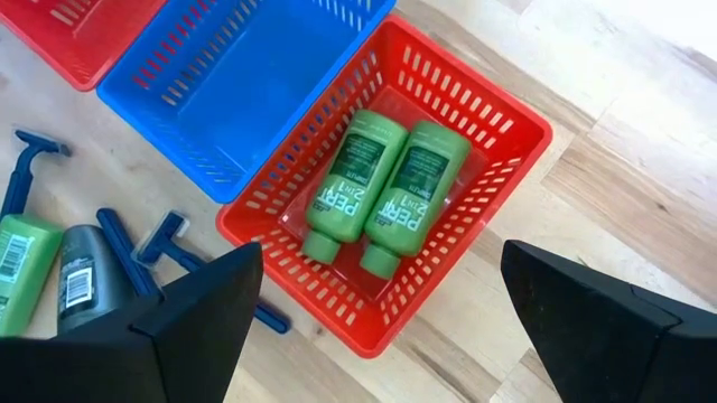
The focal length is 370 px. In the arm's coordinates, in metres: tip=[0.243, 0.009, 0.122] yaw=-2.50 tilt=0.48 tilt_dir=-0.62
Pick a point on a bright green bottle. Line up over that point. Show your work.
Bright green bottle: pixel (30, 236)
Spot straight below the gripper: (404, 250)
Gap right in the picture ≈ -0.249 m
Gap up in the picture ≈ 0.005 m
Picture right, in the arm's axes = (cos(yaw), sin(yaw)) = (cos(-2.50), sin(-2.50)) = (-0.801, -0.598)
Picture up, in the arm's axes = (-sin(yaw), cos(yaw)) = (0.598, -0.801)
Move = gap right · picture right + gap up · picture up = -0.249 · (-0.801, -0.598) + 0.005 · (0.598, -0.801) = (0.202, 0.145) m
Target = tip + move = (0.243, 0.009) + (0.202, 0.145) = (0.445, 0.154) m
Length of the move = √(0.202² + 0.145²) = 0.249 m
Lined up before moving (within 0.02 m)? 0.249 ≥ 0.02, so no
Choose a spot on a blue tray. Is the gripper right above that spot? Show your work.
Blue tray: pixel (227, 67)
Spot straight below the gripper: (404, 250)
Gap right in the picture ≈ -0.126 m
Gap up in the picture ≈ 0.128 m
Picture right, in the arm's axes = (cos(yaw), sin(yaw)) = (cos(-2.50), sin(-2.50)) = (-0.801, -0.598)
Picture up, in the arm's axes = (-sin(yaw), cos(yaw)) = (0.598, -0.801)
Move = gap right · picture right + gap up · picture up = -0.126 · (-0.801, -0.598) + 0.128 · (0.598, -0.801) = (0.177, -0.027) m
Target = tip + move = (0.243, 0.009) + (0.177, -0.027) = (0.420, -0.018) m
Length of the move = √(0.177² + (-0.027)²) = 0.179 m
Lined up (within 0.02 m)? 0.179 ≥ 0.02, so no
